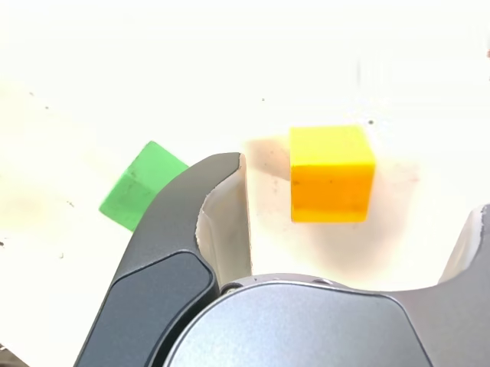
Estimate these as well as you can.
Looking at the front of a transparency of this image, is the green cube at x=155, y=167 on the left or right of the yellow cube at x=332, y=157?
left
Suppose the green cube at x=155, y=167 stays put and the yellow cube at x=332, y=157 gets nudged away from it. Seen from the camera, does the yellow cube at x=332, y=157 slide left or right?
right
